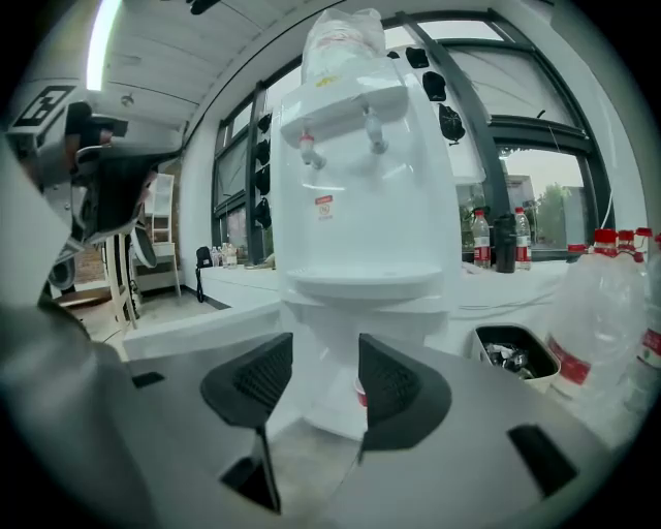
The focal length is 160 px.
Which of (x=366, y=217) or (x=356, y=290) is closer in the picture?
(x=356, y=290)

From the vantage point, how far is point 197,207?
1560 millimetres

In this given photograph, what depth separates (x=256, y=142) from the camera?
4.002 feet

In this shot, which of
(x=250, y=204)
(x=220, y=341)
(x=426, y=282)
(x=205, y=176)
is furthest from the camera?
(x=205, y=176)

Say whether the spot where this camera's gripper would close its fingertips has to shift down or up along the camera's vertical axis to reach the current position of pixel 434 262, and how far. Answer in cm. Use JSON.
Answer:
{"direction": "up", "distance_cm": 4.9}

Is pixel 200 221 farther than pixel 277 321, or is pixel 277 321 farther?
pixel 200 221

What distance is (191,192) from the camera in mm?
1516

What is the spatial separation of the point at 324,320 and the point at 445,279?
234 mm

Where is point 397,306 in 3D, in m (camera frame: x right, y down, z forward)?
(0.087, 0.061, 0.192)

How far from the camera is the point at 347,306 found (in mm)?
221

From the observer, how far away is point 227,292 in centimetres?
111.4

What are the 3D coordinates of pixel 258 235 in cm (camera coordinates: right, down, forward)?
(-64.7, -22.1, 130.9)

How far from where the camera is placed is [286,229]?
27.3 cm

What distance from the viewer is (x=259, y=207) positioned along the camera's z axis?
123.8 centimetres

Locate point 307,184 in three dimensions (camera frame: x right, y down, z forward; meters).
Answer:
(-0.045, -0.142, 0.275)

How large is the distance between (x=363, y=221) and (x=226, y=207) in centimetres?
185.8

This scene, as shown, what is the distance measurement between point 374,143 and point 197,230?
223.3 centimetres

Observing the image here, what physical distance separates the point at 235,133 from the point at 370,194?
237.3 cm

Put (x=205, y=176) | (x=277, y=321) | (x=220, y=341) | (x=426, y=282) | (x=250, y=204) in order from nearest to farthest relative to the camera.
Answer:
(x=426, y=282) < (x=220, y=341) < (x=277, y=321) < (x=250, y=204) < (x=205, y=176)

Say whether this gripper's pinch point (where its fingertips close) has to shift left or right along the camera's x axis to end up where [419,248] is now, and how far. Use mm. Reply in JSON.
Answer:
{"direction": "right", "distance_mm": 131}

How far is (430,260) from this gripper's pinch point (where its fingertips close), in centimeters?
17.2

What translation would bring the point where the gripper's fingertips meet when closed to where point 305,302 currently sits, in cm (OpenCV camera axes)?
(-3.7, 1.9, 14.9)

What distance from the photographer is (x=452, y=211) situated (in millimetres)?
161

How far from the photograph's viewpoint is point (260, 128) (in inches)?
46.45

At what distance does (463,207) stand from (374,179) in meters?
0.762

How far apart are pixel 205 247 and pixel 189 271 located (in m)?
0.643

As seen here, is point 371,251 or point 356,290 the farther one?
point 371,251
